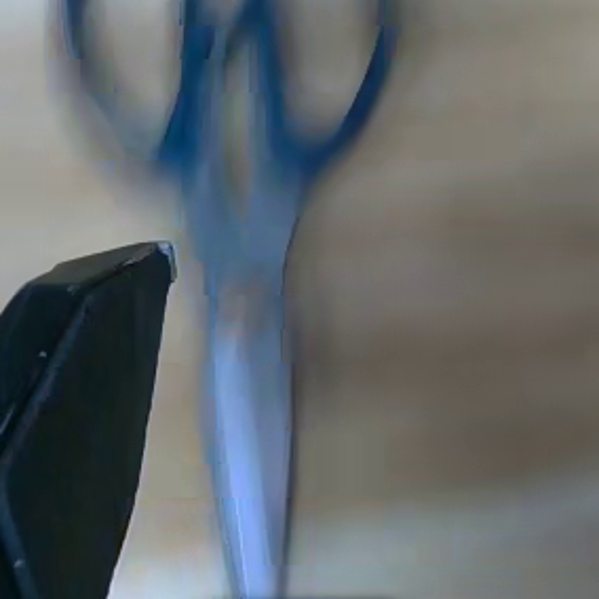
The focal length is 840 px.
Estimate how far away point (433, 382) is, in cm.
17.5
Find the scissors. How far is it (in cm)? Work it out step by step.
Location: (241, 226)
Endpoints: (227, 10), (284, 583)
Apparent span = sqrt((284 - 227)^2 + (583 - 10)^2) = 576 px
Physical span ≈ 13.0 cm
Depth = focal length * physical span / apparent span = 840 * 13.0 / 576 = 19.0 cm
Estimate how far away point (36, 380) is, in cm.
6.8
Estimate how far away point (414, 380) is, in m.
0.17
